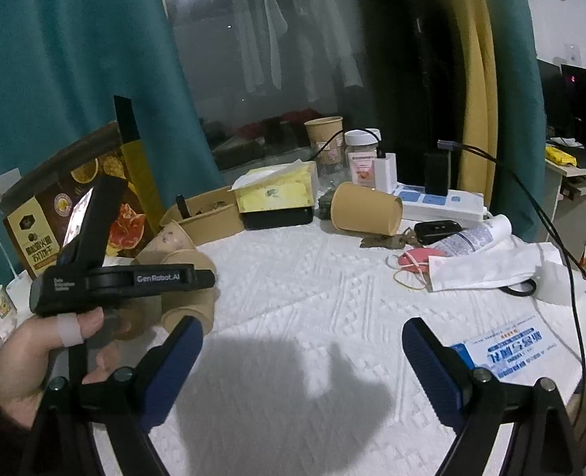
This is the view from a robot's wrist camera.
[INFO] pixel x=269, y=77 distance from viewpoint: 84.2 centimeters
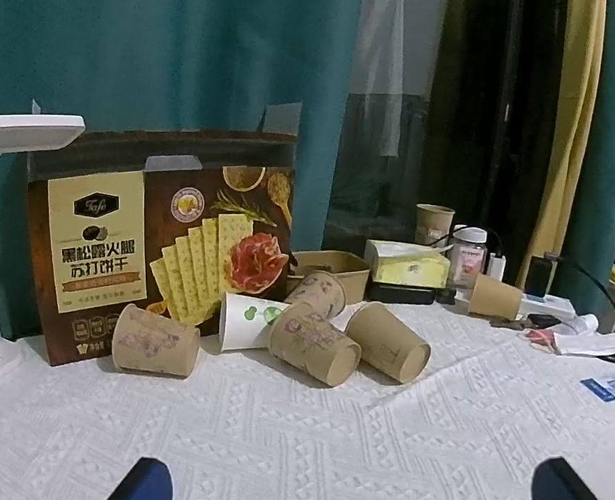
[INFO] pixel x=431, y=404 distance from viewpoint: 42.1 centimeters
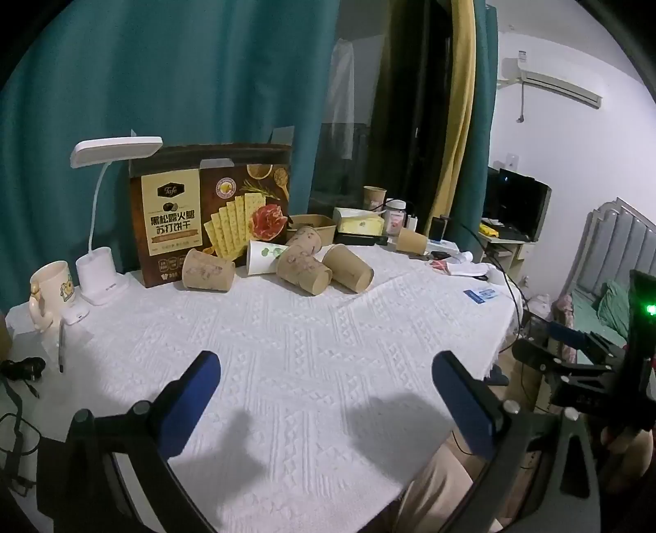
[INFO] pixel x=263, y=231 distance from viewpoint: 52.4 centimeters
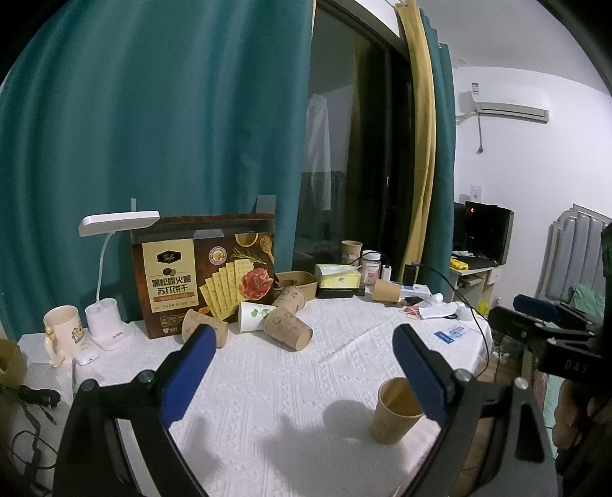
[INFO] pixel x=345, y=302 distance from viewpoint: 68.7 centimeters
